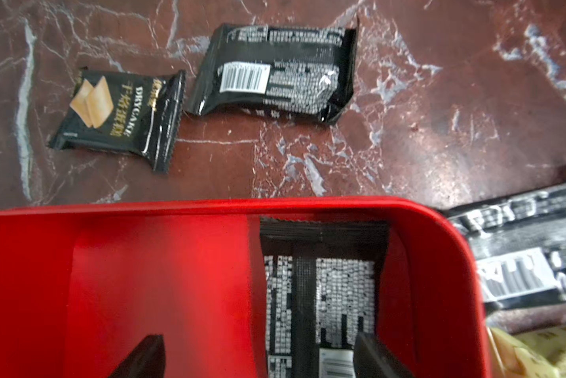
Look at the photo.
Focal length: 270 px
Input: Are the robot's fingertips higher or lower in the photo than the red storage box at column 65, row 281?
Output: The robot's fingertips are lower in the photo.
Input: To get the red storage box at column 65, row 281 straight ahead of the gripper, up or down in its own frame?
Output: Move down.
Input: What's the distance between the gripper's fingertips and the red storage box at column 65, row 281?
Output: I estimate 0.124 meters.
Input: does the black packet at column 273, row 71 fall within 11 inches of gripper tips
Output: yes
